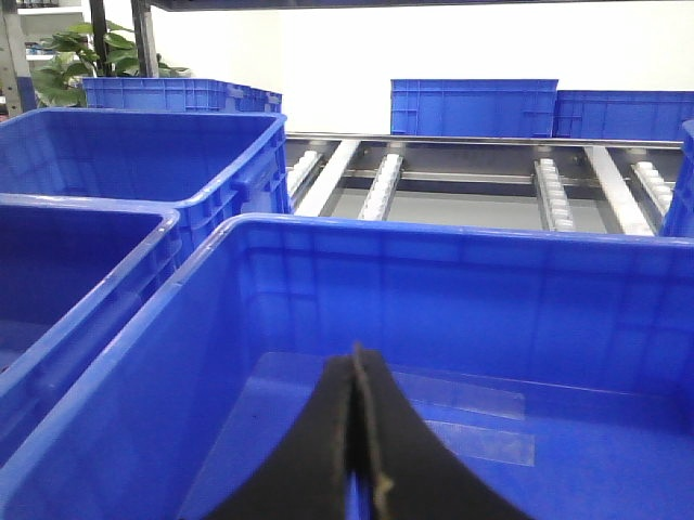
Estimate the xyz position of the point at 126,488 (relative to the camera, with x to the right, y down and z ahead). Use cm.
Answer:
(-14.0, 15.5, 34.6)

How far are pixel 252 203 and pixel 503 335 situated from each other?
34.4 cm

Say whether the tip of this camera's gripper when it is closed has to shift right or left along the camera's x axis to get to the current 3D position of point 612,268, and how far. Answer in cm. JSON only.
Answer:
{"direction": "right", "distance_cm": 21.7}

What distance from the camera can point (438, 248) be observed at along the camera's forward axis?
46.5 centimetres

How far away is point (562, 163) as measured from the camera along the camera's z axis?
1.081m

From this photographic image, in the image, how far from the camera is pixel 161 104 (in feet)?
5.258

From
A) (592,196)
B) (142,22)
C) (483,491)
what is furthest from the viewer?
(142,22)

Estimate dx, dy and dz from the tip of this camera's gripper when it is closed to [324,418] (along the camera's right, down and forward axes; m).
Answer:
(-0.006, -0.005, -0.031)

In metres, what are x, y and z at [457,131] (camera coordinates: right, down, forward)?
(0.316, -0.324, 1.494)

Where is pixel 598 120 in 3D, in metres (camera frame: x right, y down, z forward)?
(0.812, -0.405, 1.719)

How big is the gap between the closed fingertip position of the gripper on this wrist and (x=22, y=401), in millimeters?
295

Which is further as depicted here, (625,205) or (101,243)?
(625,205)

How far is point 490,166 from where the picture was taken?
3.663ft

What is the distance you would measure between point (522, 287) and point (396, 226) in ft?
0.399

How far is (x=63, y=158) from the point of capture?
0.906 meters

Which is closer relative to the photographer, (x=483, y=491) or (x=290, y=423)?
(x=483, y=491)

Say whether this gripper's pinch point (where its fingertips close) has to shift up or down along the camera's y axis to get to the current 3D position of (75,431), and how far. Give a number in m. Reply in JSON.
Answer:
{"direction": "down", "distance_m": 0.070}

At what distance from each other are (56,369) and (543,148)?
978 mm

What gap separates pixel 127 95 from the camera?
5.309 ft

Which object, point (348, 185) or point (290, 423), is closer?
point (290, 423)

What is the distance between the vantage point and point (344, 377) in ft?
0.328

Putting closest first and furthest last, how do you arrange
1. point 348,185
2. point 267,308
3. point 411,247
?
point 411,247, point 267,308, point 348,185

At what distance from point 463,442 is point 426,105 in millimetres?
1178

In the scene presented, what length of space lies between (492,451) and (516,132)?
1167 millimetres

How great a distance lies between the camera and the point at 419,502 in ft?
0.209

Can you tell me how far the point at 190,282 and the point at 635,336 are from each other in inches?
14.99

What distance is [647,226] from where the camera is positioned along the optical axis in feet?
2.537
